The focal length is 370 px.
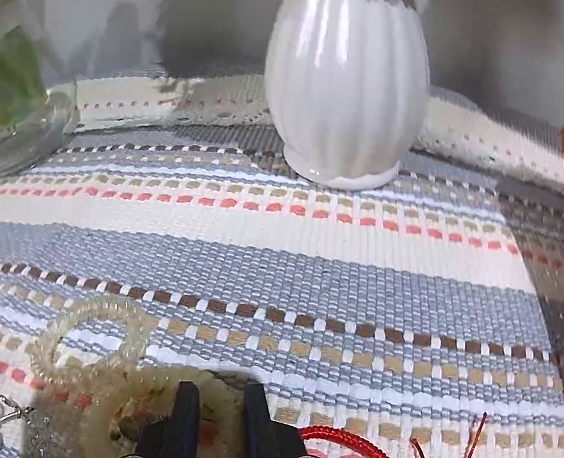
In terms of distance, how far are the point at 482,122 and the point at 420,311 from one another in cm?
18.3

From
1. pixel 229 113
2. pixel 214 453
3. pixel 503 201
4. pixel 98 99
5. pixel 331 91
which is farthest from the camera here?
pixel 98 99

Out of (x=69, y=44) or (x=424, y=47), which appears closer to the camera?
(x=424, y=47)

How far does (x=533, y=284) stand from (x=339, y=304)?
0.12m

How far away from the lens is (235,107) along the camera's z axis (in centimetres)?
27.0

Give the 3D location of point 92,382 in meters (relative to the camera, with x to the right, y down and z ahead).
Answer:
(-0.074, 0.059, 0.122)

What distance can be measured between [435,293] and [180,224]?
133 millimetres

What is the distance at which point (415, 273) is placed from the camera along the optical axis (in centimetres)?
17.1

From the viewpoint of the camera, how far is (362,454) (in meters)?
0.11

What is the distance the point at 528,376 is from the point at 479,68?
268 millimetres

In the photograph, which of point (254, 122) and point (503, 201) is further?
point (254, 122)

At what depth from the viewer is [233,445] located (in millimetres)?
106

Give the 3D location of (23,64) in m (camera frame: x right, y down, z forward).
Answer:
(-0.184, -0.137, 0.211)

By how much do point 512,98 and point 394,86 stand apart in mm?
214

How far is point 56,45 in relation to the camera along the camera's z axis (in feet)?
1.10

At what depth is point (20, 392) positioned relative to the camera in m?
0.11

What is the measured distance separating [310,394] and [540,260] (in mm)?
166

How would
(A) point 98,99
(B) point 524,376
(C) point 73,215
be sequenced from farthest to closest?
(A) point 98,99 > (C) point 73,215 > (B) point 524,376

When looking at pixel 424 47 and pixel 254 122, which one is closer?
pixel 424 47

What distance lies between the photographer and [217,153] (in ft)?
0.80

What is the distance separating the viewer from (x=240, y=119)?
0.869ft

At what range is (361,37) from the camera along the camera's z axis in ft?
0.50

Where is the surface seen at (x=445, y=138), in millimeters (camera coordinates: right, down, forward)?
(120, -69, 247)
